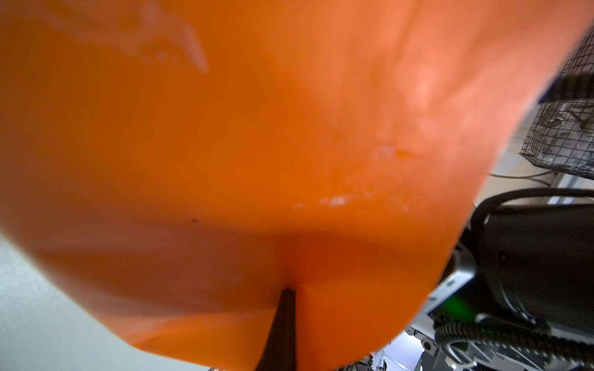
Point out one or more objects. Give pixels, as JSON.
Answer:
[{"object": "paper", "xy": [257, 144]}]

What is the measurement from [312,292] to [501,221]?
137mm

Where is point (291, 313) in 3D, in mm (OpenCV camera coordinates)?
(-2, 45, 76)

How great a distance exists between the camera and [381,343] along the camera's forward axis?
0.343ft

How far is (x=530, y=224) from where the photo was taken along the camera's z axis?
125 mm

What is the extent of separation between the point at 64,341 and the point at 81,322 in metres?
0.011

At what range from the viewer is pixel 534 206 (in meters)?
0.131

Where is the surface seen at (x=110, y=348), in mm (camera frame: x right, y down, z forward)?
(-139, 114, 153)

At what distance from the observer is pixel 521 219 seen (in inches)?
5.13

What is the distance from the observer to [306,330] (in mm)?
69

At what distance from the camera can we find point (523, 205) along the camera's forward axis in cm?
13.5

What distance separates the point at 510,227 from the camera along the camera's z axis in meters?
0.132

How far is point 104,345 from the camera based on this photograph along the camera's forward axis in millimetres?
149
